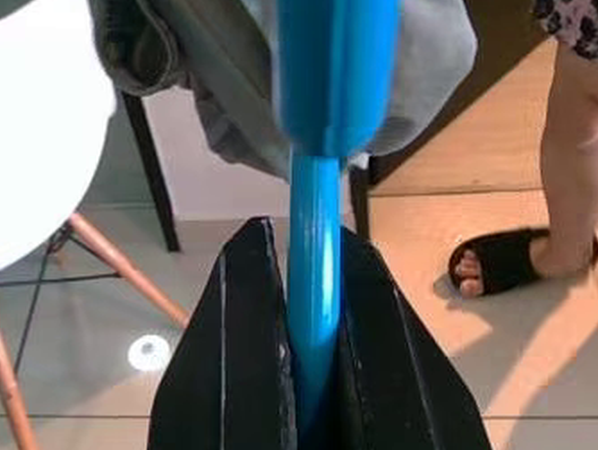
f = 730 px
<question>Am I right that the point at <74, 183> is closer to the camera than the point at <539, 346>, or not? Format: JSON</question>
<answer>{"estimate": true}</answer>
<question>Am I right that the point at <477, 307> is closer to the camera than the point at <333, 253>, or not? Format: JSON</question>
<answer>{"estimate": false}</answer>
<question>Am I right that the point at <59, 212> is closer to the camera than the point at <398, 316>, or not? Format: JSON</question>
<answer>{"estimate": false}</answer>
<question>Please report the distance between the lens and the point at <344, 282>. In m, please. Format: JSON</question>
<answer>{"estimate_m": 0.085}</answer>
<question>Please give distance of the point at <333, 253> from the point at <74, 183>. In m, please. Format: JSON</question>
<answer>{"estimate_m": 0.862}</answer>
